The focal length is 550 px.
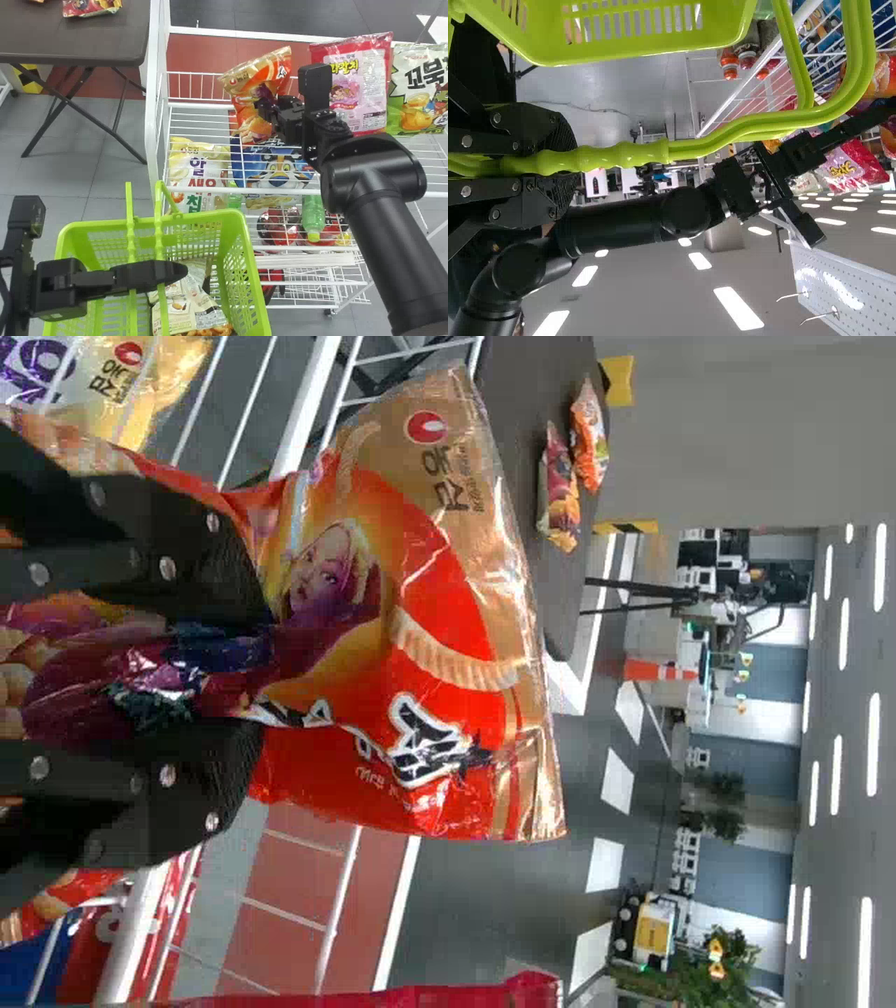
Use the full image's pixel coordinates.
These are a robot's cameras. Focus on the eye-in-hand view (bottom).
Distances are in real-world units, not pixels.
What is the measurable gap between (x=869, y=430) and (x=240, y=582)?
183.0cm

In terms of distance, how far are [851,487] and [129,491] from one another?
1959 millimetres

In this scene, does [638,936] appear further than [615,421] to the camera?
Yes

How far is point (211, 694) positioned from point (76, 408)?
0.282 m

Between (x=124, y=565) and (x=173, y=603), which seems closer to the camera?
(x=124, y=565)

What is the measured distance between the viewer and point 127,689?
152 millimetres

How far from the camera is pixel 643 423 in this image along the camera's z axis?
171.3 centimetres

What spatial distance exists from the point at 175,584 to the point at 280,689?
0.038 meters

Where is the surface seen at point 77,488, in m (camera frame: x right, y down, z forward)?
(-0.073, -0.035, 0.107)

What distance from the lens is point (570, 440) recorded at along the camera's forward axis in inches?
48.30

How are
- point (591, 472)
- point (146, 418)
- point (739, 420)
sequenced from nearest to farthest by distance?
point (146, 418) < point (591, 472) < point (739, 420)

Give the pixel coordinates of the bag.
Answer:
(463,588)

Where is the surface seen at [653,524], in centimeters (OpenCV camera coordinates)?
(73.3, -53.4, 202.7)

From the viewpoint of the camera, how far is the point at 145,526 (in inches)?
4.78

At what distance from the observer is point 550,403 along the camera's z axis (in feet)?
3.688

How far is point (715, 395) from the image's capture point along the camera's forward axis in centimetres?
154.7

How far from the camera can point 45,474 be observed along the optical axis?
102mm

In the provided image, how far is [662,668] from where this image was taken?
553.3 cm
